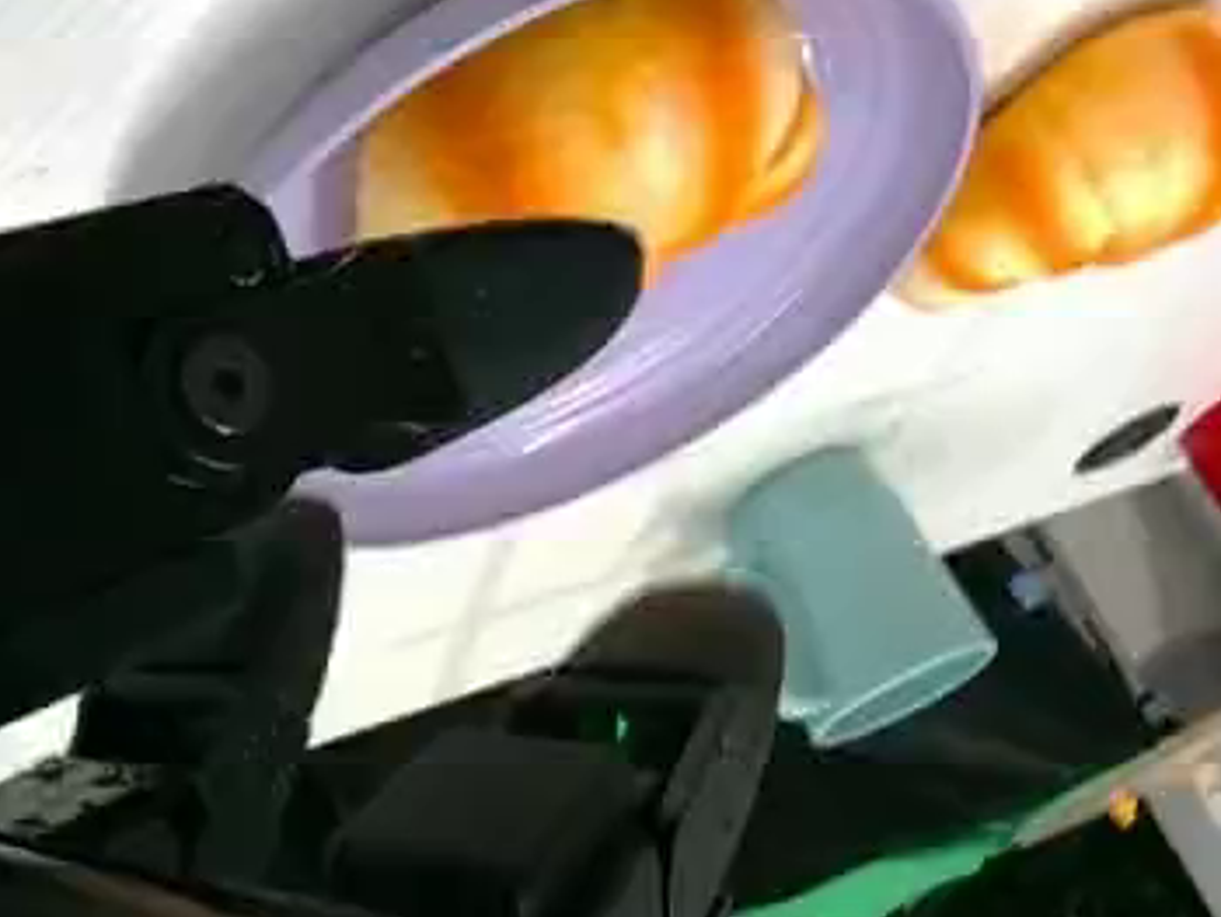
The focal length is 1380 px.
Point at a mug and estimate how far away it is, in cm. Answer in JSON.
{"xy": [884, 632], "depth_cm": 49.4}
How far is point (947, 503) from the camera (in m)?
0.646
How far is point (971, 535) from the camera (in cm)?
71.7
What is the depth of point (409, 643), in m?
0.519
